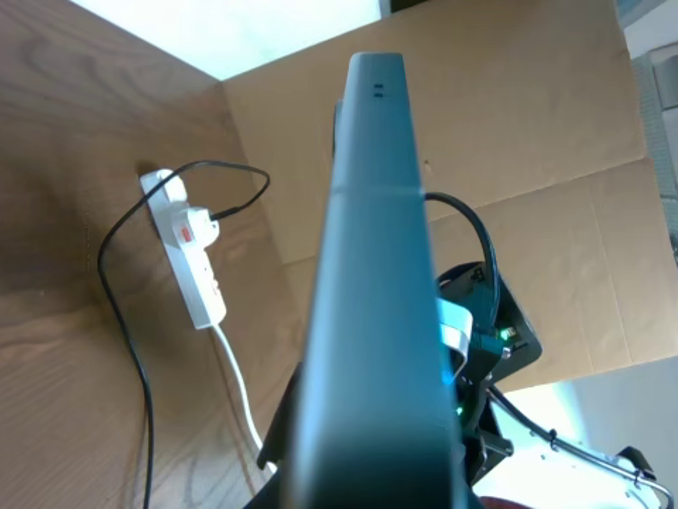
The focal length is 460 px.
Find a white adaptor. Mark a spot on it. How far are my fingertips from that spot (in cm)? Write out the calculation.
Where the fingertips would meet: pixel (358, 418), depth ≈ 9.5 cm
White adaptor: pixel (188, 231), depth ≈ 56.0 cm
Ahead = object depth - fingertip depth = 56.0 - 9.5 = 46.5 cm
Right of the fingertips ≈ -21.3 cm
Down from the fingertips ≈ -6.3 cm
Total distance = sqrt(ahead^2 + right^2 + down^2) = sqrt(46.5^2 + (-21.3)^2 + (-6.3)^2) = 51.5 cm
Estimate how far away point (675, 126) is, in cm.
295.1
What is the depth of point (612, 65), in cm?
85.0
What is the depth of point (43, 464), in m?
0.34
